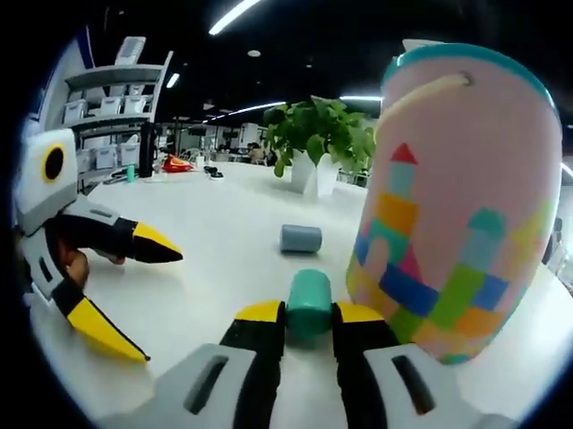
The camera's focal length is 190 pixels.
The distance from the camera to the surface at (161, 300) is 10.3 cm.
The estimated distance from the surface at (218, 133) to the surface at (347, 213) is 635.5 cm.
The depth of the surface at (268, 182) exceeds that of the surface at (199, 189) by 20.8 cm.
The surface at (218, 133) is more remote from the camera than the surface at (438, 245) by 526.2 cm.
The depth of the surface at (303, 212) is 37.2 cm.
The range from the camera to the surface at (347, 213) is 41.7 cm.
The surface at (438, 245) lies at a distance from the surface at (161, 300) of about 18.5 cm.
